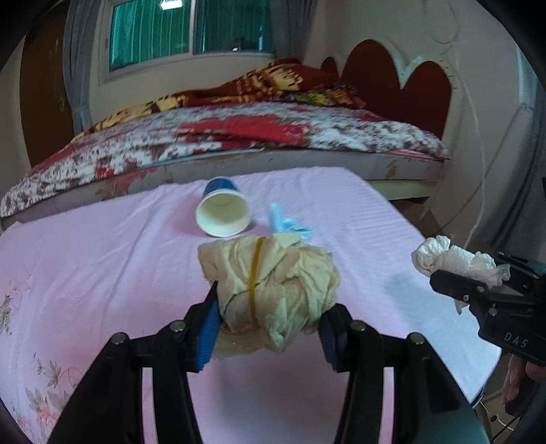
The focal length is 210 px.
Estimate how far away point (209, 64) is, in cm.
131.7
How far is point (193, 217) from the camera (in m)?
0.326
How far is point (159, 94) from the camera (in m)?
1.334
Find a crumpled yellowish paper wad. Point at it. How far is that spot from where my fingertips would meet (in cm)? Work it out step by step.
Where the fingertips would meet: pixel (266, 287), depth ~ 13.1 cm
Crumpled yellowish paper wad: pixel (273, 280), depth ~ 8.9 cm
Forward = object depth - fingertip depth = 8.9 - 13.1 = -4.2 cm
Right of the fingertips ~ 0.3 cm
Down from the fingertips ~ -1.4 cm
Distance = sqrt(forward**2 + right**2 + down**2) = sqrt((-4.2)**2 + 0.3**2 + (-1.4)**2) = 4.4 cm
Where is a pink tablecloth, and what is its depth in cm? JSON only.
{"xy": [102, 266], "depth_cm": 23.3}
